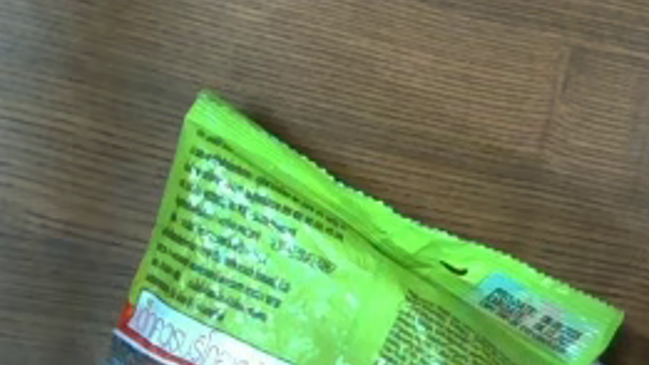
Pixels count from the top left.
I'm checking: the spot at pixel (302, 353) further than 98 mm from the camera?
Yes
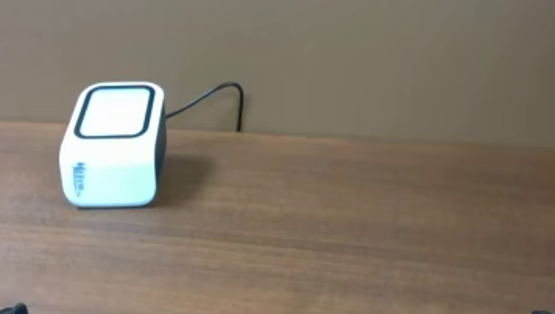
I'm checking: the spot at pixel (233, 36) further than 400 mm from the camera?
Yes
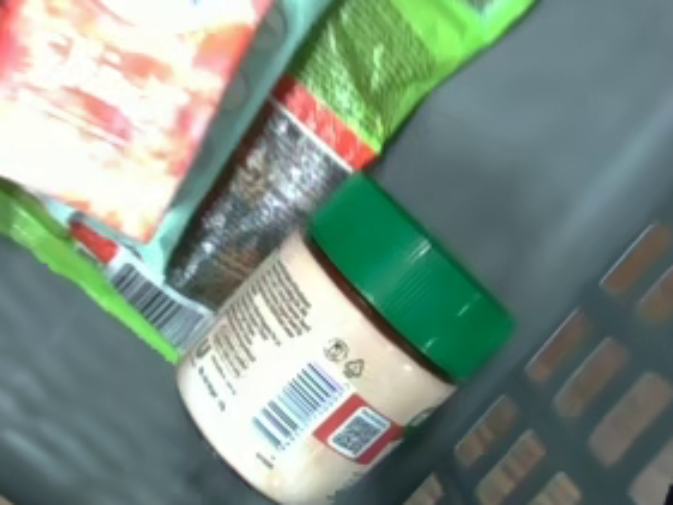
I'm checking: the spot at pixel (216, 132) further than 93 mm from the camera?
Yes
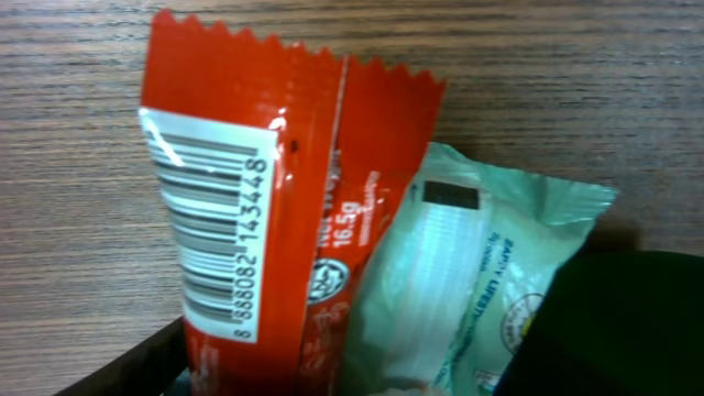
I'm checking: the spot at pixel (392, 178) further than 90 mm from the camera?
No
